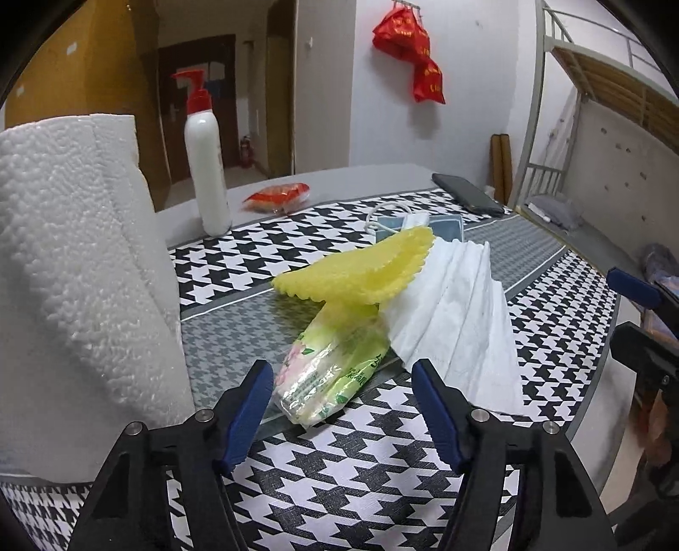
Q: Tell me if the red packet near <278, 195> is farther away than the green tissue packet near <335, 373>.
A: yes
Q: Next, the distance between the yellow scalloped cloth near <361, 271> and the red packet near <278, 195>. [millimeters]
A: around 236 millimeters
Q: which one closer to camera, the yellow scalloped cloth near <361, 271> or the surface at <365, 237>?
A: the yellow scalloped cloth near <361, 271>
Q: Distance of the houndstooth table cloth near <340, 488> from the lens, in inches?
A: around 4.1 inches
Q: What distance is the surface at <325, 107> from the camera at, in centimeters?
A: around 123.3 centimeters
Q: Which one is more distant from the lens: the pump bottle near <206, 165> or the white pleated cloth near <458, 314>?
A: the pump bottle
